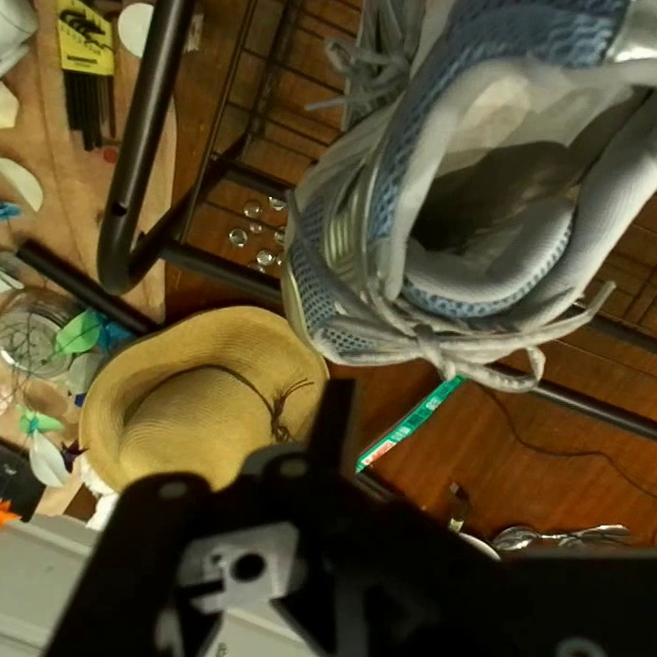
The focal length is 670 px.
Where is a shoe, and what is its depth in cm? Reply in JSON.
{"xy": [466, 203], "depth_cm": 22.6}
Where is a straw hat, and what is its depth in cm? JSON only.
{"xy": [207, 393], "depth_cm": 73.4}
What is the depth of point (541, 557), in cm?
8.9
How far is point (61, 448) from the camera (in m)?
0.792
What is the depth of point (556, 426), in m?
0.863
